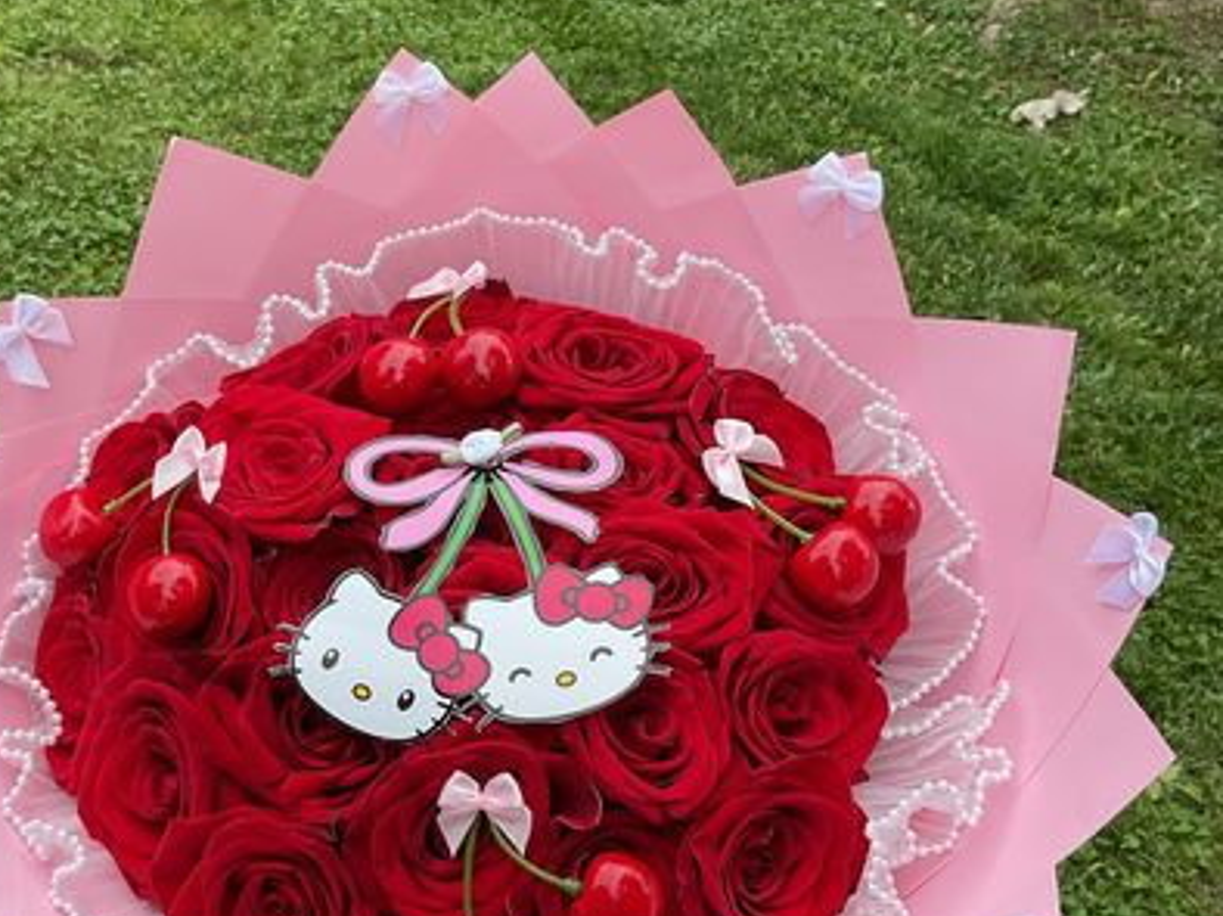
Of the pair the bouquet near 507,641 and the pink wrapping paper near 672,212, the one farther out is the pink wrapping paper.
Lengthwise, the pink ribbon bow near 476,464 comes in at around 3.3in.
